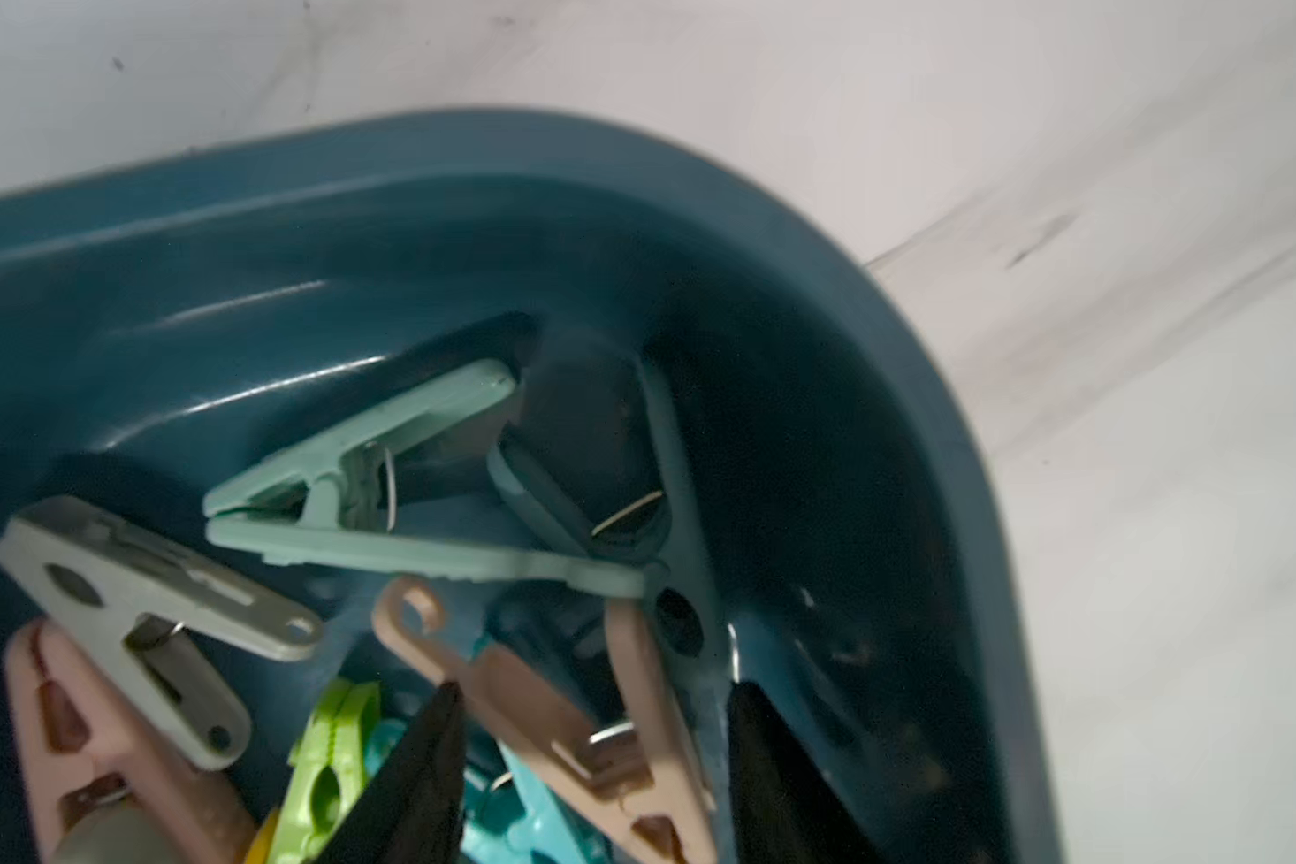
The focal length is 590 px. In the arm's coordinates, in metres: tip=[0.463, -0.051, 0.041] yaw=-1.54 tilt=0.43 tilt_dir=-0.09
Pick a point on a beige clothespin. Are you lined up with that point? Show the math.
Beige clothespin: at (545, 714)
Where the gripper would land: (593, 665)
Error right in the image ≈ -0.009 m
Error up in the image ≈ -0.004 m
Image right, in the arm's axes = (cos(yaw), sin(yaw)) = (cos(-1.54), sin(-1.54)) = (0.031, -1.000)
Image up, in the arm's axes = (-sin(yaw), cos(yaw)) = (1.000, 0.031)
Move = error right · image right + error up · image up = -0.009 · (0.031, -1.000) + (-0.004) · (1.000, 0.031) = (-0.004, 0.009) m
Target = tip + move = (0.463, -0.051) + (-0.004, 0.009) = (0.459, -0.042) m
Distance to move = √((-0.004)² + 0.009²) = 0.010 m
Lined up (within 0.02 m)? 0.010 < 0.02, so yes
